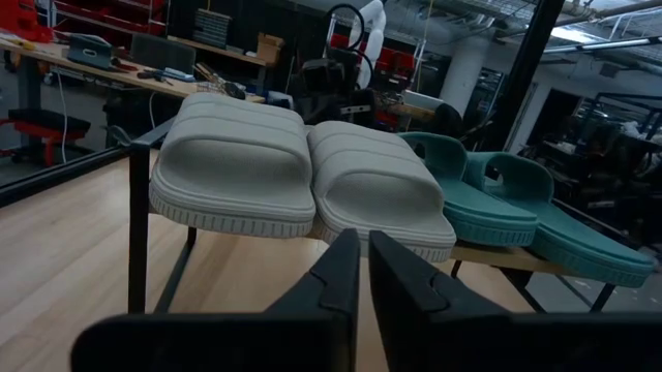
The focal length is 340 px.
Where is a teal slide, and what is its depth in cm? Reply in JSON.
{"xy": [569, 243], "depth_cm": 27.9}
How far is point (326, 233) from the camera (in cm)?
21.3
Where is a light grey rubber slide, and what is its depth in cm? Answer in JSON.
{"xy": [233, 172], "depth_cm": 20.9}
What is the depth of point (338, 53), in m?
0.600
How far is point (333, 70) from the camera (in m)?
0.568
